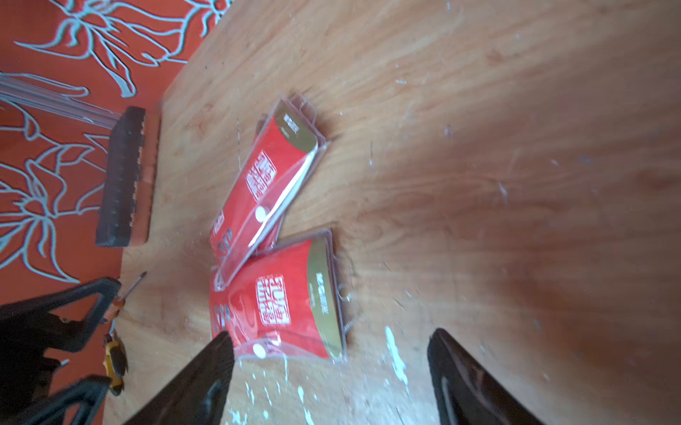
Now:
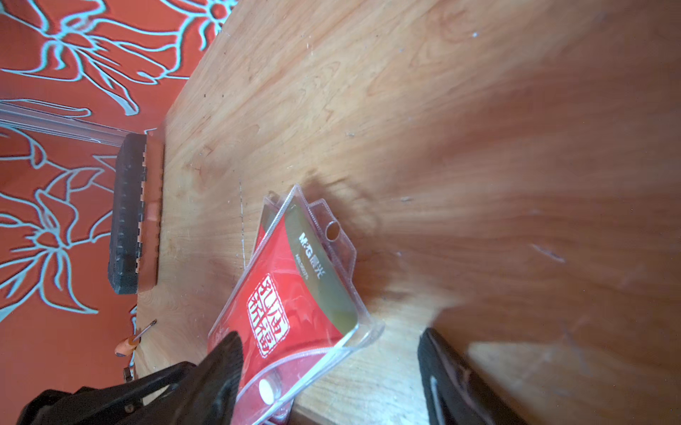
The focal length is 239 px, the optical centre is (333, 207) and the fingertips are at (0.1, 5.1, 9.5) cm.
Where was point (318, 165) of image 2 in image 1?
[296, 85]
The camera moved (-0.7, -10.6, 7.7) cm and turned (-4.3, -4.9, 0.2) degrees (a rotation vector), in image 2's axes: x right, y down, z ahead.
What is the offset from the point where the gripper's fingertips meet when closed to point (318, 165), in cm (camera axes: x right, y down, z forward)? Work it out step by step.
In image 1: (296, 85)
Lens distortion: small, but non-square pixels can throw off triangulation
Depth by eye ~ 15.3 cm
Right of the camera ~ -0.9 cm
Down from the camera ~ -2.5 cm
From the fingertips = (right, down, depth) - fingertips = (-0.9, -2.5, 15.3) - (0.1, 5.1, 9.5) = (-1.0, -7.6, 5.8) cm
If I closed now, would that point be between the fingertips? no
